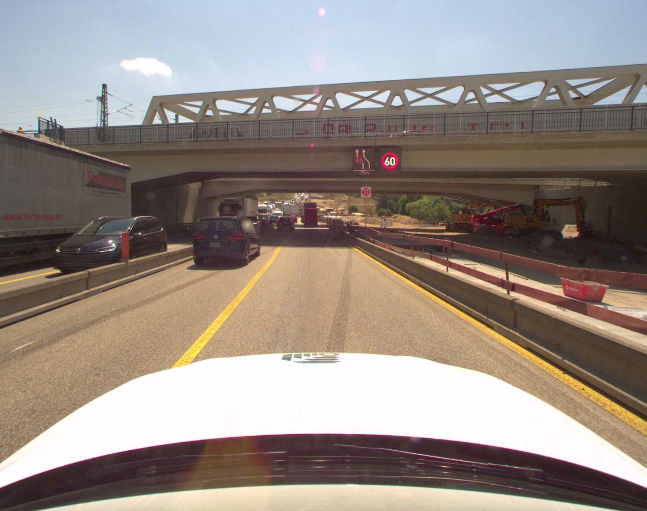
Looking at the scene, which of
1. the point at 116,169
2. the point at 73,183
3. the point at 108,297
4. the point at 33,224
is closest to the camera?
the point at 108,297

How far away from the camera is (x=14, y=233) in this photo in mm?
9318

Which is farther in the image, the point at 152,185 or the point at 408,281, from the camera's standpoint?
the point at 152,185

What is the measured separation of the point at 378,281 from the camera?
8.79 m

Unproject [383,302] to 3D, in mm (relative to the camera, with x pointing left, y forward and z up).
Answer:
(-1078, 6699, -840)

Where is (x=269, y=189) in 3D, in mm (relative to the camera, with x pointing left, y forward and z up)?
(8706, 55344, 10484)

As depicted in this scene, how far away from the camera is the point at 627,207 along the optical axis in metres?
34.9

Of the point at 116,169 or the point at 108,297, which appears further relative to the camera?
the point at 116,169

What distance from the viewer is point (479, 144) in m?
20.4

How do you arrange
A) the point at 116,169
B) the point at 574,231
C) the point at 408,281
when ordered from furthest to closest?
the point at 574,231
the point at 116,169
the point at 408,281

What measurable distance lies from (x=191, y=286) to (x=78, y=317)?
9.27ft

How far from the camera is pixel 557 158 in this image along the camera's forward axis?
20.9 metres

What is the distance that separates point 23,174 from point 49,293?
5.96 m

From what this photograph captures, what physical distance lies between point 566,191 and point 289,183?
119 feet

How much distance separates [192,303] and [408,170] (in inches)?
732

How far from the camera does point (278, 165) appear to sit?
2413 centimetres

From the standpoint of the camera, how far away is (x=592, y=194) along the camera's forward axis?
39050 millimetres

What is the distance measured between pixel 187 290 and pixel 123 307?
5.52 feet

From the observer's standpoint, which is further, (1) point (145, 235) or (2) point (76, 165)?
(2) point (76, 165)

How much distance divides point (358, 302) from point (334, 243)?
15190 millimetres

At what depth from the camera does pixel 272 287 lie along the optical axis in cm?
806

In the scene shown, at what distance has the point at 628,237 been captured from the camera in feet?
115

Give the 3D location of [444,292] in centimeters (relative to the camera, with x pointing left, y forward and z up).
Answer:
(-229, 698, -68)
